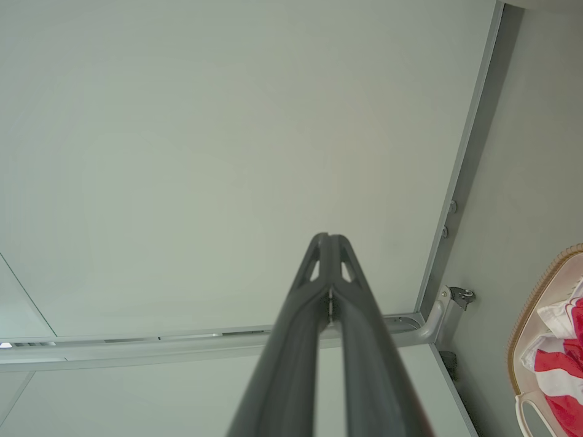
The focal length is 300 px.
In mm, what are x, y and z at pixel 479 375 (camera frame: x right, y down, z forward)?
(505, 426, 760)

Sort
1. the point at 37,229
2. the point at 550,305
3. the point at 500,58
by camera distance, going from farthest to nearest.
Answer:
the point at 37,229, the point at 500,58, the point at 550,305

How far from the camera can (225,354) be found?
2.813 ft

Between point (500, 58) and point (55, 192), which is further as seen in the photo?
point (55, 192)

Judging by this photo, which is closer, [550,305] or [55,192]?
[550,305]

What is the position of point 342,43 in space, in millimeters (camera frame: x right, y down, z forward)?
(101, -346, 584)

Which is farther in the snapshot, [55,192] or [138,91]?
[55,192]

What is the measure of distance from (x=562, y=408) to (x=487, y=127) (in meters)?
0.596

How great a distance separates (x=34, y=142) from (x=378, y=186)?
779mm

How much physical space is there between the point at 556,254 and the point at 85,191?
3.307 feet

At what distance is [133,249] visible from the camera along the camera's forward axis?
0.835m

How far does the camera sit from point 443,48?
0.581 meters

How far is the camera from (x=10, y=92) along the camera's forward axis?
2.045ft

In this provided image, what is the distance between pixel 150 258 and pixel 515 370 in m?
0.852

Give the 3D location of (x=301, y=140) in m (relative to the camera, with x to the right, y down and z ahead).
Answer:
(0.024, -0.178, 0.689)

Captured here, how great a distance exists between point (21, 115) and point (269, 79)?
517mm

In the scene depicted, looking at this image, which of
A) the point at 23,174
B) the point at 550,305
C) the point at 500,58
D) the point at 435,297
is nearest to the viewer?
the point at 550,305

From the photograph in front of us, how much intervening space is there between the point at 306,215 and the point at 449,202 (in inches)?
15.16

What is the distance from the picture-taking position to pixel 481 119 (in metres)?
0.709

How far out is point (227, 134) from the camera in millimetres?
680

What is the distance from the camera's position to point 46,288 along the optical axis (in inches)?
35.42

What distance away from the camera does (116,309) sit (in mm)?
957

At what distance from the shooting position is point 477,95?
626 mm
